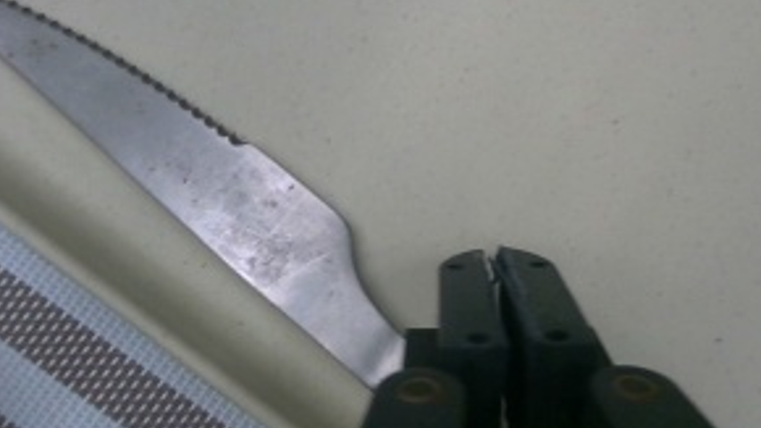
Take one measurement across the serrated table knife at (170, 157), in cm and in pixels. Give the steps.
Actual size ≈ 1.8 cm
Opposite edges: (145, 187), (206, 115)
Size in the image = √((206 - 145)² + (187 - 115)²) = 94 px
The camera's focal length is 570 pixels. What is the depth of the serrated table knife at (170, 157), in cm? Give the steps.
Distance from the camera = focal length × actual size / size in the image = 570 × 1.8 / 94 = 10.9 cm
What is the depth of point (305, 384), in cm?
10.8
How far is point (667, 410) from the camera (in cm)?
6.1
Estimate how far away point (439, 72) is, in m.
0.12
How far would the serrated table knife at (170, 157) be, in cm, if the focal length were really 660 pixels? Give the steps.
Distance from the camera = focal length × actual size / size in the image = 660 × 1.8 / 94 = 12.6 cm
